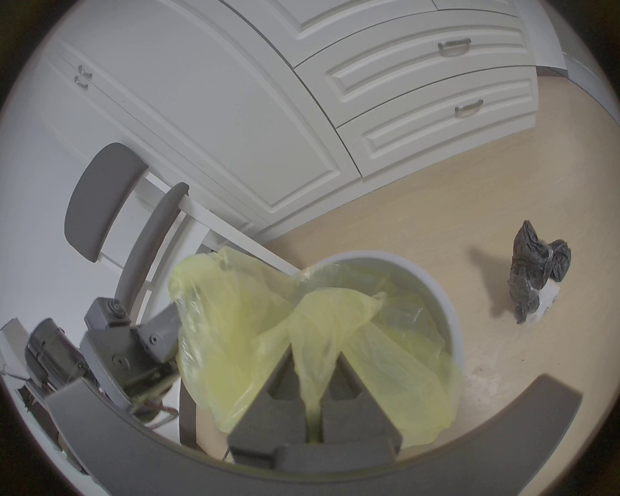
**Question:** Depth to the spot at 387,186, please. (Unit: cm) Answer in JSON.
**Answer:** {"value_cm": 52.9}

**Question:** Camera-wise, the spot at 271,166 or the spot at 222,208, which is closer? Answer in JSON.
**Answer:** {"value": "spot at 271,166"}

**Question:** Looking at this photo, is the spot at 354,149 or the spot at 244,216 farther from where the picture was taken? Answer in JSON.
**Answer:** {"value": "spot at 244,216"}

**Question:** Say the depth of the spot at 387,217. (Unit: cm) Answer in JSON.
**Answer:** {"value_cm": 47.6}

